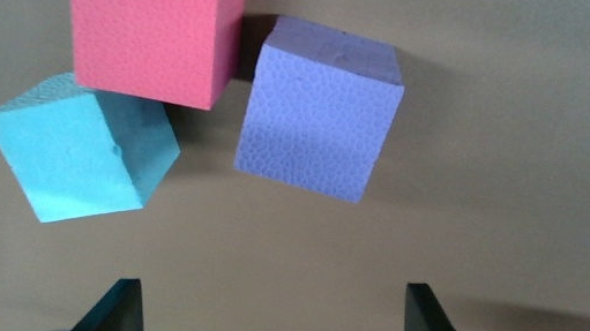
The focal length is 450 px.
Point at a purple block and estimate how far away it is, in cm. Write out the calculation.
Pixel: (321, 108)
Edges: (252, 90), (390, 129)
Size in the image = √((390 − 252)² + (129 − 90)²) = 143 px
True size ≈ 5.9 cm
Distance from the camera = focal length × true size ÷ size in the image = 450 × 5.9 ÷ 143 = 18.6 cm
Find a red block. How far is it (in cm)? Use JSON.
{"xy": [148, 16], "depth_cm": 17.7}
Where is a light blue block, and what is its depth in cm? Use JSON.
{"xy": [87, 149], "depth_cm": 20.6}
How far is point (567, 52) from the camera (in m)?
0.225
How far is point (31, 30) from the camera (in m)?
0.246
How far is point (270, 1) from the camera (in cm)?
22.8
